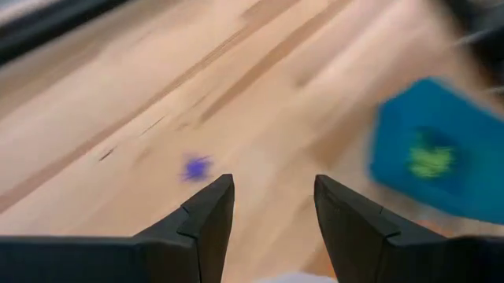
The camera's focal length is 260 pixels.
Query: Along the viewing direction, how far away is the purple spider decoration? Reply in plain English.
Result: In this image, the depth of the purple spider decoration is roughly 9.9 in.
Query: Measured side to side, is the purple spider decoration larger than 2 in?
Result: Nope
